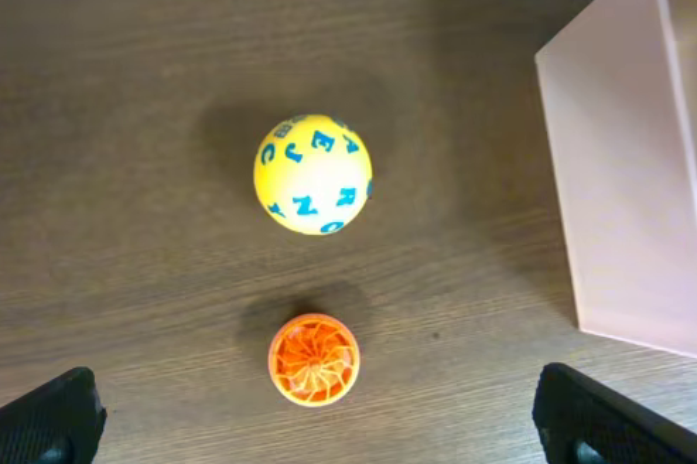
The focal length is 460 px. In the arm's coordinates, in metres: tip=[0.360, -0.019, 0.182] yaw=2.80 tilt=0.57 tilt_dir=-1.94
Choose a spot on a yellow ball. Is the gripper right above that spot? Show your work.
Yellow ball: pixel (313, 161)
Where the gripper would land: (316, 320)
Offset right in the picture ≈ -0.003 m
Offset up in the picture ≈ 0.082 m
Picture right, in the arm's axes = (cos(yaw), sin(yaw)) = (cos(2.80), sin(2.80)) = (-0.942, 0.335)
Picture up, in the arm's axes = (-sin(yaw), cos(yaw)) = (-0.335, -0.942)
Move = offset right × picture right + offset up × picture up = -0.003 × (-0.942, 0.335) + 0.082 × (-0.335, -0.942) = (-0.025, -0.078) m
Target = tip + move = (0.360, -0.019) + (-0.025, -0.078) = (0.335, -0.097) m
Distance to move = √((-0.025)² + (-0.078)²) = 0.082 m
Lined up (within 0.02 m)? 0.082 ≥ 0.02, so no
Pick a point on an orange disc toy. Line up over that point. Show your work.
Orange disc toy: pixel (313, 357)
Where the gripper would land: (316, 320)
Offset right in the picture ≈ -0.002 m
Offset up in the picture ≈ -0.020 m
Picture right, in the arm's axes = (cos(yaw), sin(yaw)) = (cos(2.80), sin(2.80)) = (-0.942, 0.335)
Picture up, in the arm's axes = (-sin(yaw), cos(yaw)) = (-0.335, -0.942)
Move = offset right × picture right + offset up × picture up = -0.002 × (-0.942, 0.335) + (-0.020) × (-0.335, -0.942) = (0.009, 0.018) m
Target = tip + move = (0.360, -0.019) + (0.009, 0.018) = (0.369, -0.001) m
Distance to move = √(0.009² + 0.018²) = 0.02012 m
Lined up already (within 0.02 m)? 0.02012 ≥ 0.02, so no
